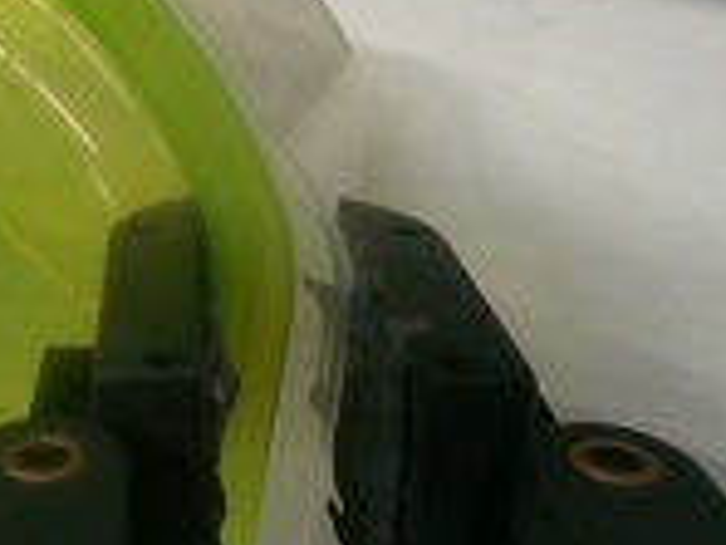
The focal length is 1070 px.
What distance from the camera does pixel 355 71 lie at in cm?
19.1

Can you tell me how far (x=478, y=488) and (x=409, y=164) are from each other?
0.348 feet

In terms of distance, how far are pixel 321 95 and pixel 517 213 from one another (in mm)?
39

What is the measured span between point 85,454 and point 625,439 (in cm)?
3.7

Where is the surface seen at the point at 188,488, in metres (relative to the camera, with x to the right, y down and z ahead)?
(-0.013, 0.015, 0.075)

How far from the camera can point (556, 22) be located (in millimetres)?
191

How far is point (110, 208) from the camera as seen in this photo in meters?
0.11

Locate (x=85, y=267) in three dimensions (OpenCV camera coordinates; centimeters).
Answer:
(-3.0, -0.1, 11.1)

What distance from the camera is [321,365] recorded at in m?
0.11

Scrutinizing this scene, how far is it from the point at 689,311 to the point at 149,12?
0.321 feet

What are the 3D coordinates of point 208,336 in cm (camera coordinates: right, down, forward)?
(-1.2, 0.5, 8.1)

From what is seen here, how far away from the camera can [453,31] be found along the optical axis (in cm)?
19.2

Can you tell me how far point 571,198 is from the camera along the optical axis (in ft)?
0.57

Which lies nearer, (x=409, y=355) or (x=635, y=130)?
(x=409, y=355)

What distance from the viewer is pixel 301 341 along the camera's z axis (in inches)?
4.07

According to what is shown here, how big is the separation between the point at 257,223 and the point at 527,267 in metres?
0.08

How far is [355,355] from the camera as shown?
9.0 centimetres

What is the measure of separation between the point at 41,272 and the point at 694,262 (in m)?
0.10

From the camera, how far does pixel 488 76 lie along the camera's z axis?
187 millimetres
